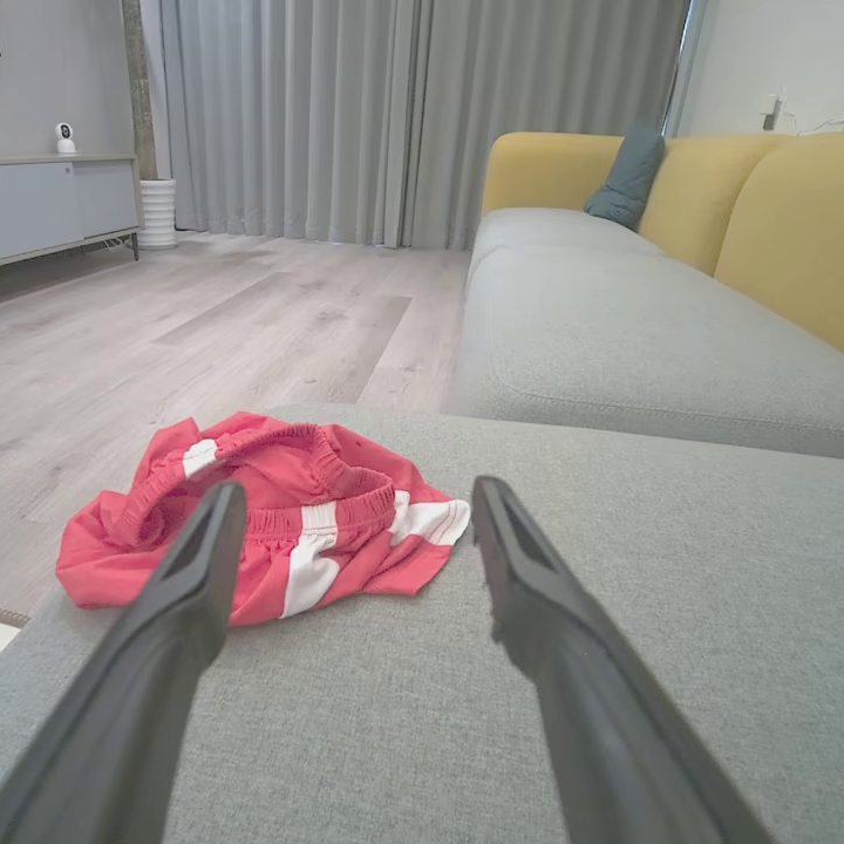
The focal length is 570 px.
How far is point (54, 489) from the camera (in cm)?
107.3
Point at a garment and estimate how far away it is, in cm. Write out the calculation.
Position in the image: (352, 525)
Endpoints: (253, 623), (277, 420)
Span in pixels = sqrt((277 - 253)^2 + (623 - 420)^2) = 204 px
Real span ≈ 10.9 cm
Distance from the camera = focal length * real span / span in pixels = 570 * 10.9 / 204 = 30.5 cm
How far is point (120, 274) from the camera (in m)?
2.717
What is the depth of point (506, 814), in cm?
21.2
